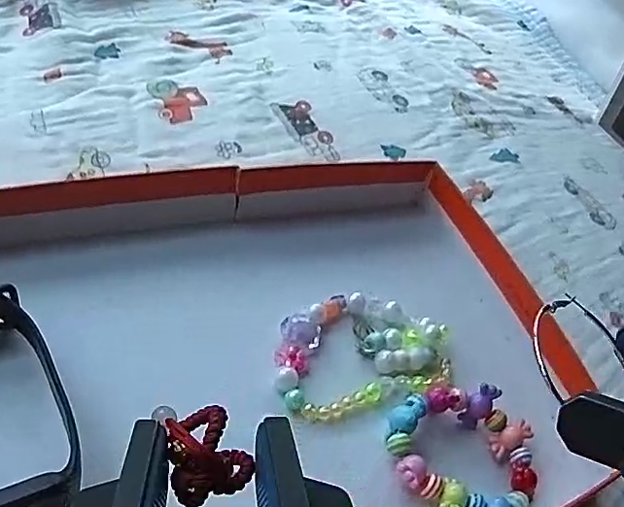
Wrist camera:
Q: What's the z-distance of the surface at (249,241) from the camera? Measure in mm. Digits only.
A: 283
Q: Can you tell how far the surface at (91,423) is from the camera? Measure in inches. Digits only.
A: 7.8
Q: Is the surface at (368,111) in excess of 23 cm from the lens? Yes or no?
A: yes
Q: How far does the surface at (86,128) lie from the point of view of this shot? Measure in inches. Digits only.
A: 12.1
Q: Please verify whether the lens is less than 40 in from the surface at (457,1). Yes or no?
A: yes
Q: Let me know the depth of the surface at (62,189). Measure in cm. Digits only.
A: 23.8
